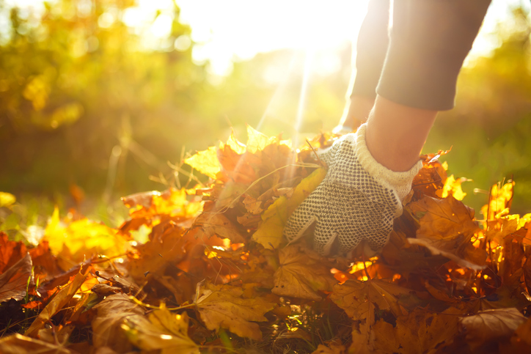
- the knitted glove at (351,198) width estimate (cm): 12.4
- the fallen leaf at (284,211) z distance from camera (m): 0.473
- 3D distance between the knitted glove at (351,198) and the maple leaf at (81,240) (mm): 480
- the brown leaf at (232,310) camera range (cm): 42.3
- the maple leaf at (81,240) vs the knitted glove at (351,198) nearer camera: knitted glove
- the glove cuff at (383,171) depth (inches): 16.6
